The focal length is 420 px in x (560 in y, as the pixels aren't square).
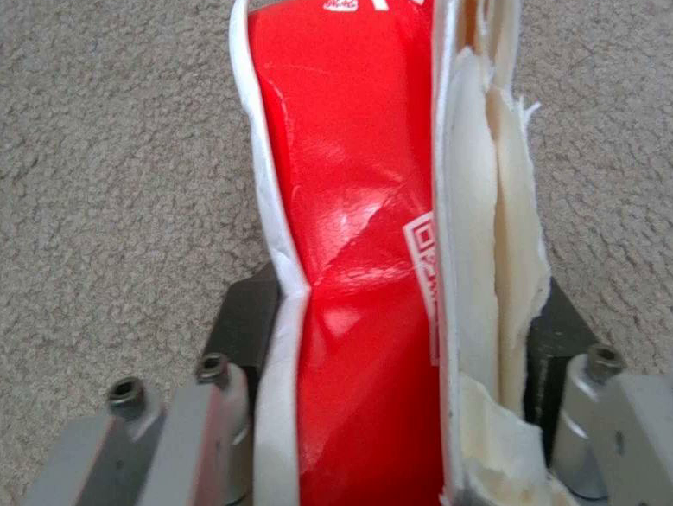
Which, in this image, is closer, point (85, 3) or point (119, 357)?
point (119, 357)

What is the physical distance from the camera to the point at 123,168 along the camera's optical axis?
0.135 metres

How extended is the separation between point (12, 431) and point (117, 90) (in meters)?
0.082

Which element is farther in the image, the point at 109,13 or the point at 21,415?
the point at 109,13

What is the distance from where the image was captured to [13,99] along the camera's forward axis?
14.0 cm

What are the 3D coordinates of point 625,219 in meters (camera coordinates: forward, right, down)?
(0.126, 0.088, -0.008)

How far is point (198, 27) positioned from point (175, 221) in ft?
0.176

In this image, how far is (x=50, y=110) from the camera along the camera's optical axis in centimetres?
13.9

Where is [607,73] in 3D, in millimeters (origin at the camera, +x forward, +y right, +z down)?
(140, 91, -45)

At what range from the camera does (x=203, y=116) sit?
14.2cm

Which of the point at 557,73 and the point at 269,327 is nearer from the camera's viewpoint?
the point at 269,327

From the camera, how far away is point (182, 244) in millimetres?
131

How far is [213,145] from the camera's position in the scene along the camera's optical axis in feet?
0.460

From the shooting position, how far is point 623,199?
0.128 metres

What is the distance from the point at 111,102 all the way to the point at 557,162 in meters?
0.145

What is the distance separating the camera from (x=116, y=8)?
0.491 ft

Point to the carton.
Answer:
(362, 261)

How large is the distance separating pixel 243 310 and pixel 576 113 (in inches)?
4.54
